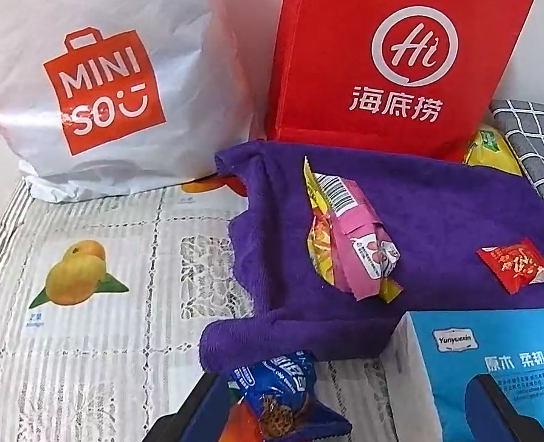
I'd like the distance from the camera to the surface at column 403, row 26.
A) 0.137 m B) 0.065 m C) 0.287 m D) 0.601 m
C)
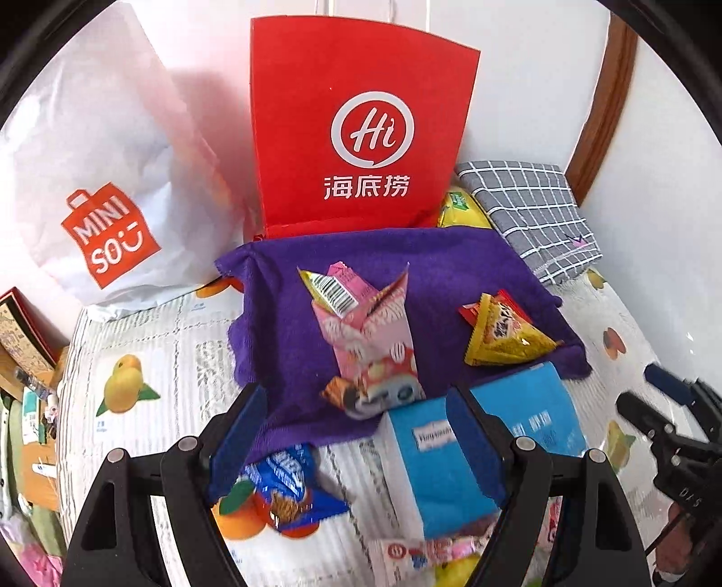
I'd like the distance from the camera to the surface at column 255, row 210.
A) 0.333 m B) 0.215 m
A)
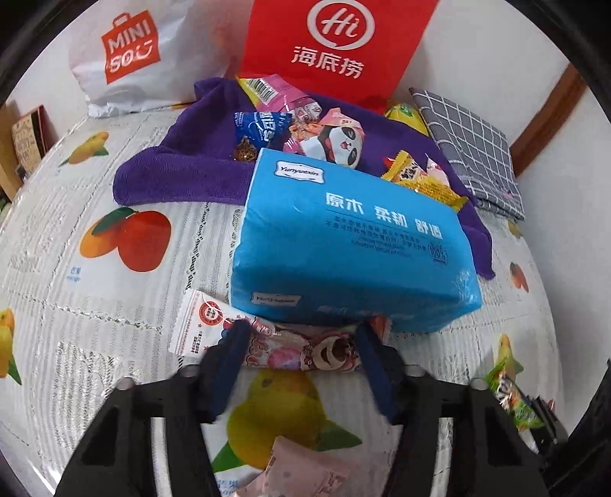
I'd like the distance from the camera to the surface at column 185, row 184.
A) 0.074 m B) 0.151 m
B)
